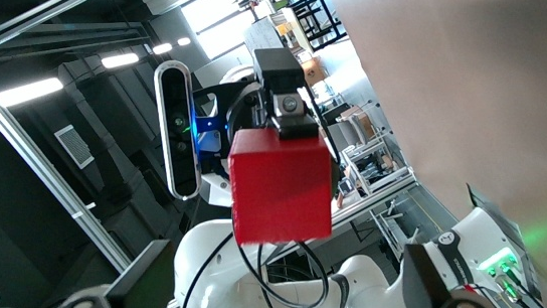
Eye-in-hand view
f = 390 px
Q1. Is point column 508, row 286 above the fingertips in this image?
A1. no

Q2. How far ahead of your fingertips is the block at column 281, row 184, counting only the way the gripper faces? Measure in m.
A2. about 0.085m

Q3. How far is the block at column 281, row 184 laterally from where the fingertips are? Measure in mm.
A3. left 12mm

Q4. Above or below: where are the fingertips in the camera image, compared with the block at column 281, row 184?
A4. below

